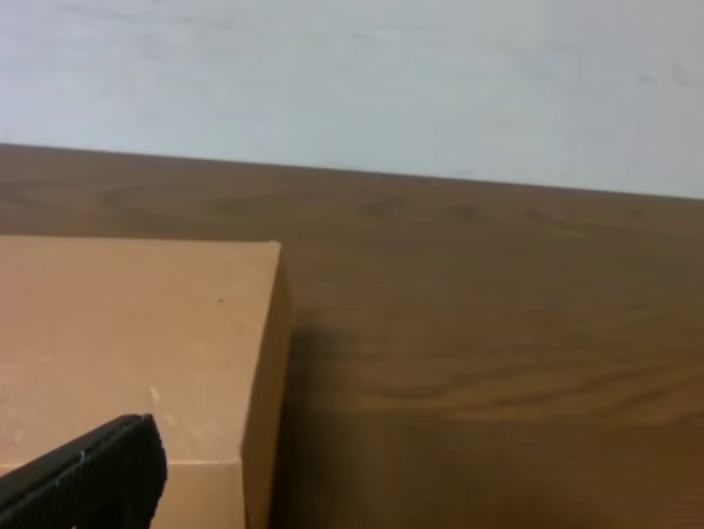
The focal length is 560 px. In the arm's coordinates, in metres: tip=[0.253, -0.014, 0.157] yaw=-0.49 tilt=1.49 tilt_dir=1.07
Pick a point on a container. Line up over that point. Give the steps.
Container: at (74, 358)
Where the gripper would land: below the picture
Gap right in the picture ≈ -0.119 m
Gap up in the picture ≈ 0.083 m
Picture right, in the arm's axes = (cos(yaw), sin(yaw)) = (cos(-0.49), sin(-0.49)) = (0.882, -0.471)
Picture up, in the arm's axes = (-sin(yaw), cos(yaw)) = (0.471, 0.882)
Move = gap right × picture right + gap up × picture up = -0.119 × (0.882, -0.471) + 0.083 × (0.471, 0.882) = (-0.066, 0.129) m
Goal = tip + move = (0.253, -0.014) + (-0.066, 0.129) = (0.187, 0.115) m
Length of the move = √((-0.066)² + 0.129²) = 0.145 m
Lined up to begin with (within 0.02 m)? 0.145 ≥ 0.02, so no
